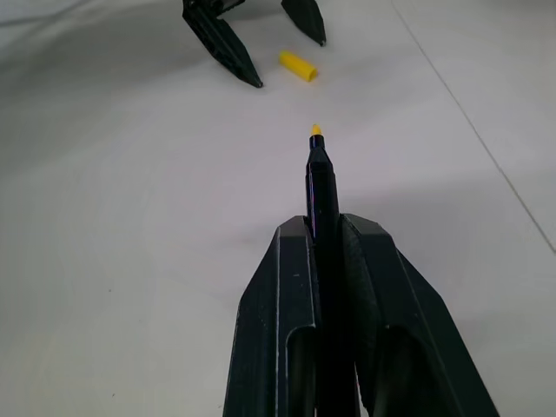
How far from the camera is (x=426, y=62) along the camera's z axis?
309mm

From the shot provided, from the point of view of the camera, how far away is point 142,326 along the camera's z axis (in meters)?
0.188

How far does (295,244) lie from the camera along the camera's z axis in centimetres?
7.5

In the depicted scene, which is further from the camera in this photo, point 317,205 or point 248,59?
point 248,59

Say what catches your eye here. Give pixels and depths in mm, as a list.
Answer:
- marker (320, 187): 97 mm

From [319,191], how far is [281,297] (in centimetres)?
4.1

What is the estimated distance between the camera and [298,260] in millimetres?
70

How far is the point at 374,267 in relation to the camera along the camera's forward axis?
0.065 meters

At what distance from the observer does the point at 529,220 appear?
9.04 inches

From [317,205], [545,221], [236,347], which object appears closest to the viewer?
[236,347]

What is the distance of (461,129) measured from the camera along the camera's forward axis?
272mm

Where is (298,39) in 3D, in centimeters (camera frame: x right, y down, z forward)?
(2.3, -15.5, 31.3)

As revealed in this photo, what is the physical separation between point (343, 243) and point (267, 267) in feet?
0.077

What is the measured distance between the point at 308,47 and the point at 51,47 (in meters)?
0.227

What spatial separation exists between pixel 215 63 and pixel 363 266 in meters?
0.274

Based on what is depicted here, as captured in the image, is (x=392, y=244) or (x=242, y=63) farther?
(x=242, y=63)

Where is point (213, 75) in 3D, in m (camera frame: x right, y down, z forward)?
(-0.051, -0.112, 0.289)

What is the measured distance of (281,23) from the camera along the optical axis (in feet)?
1.046
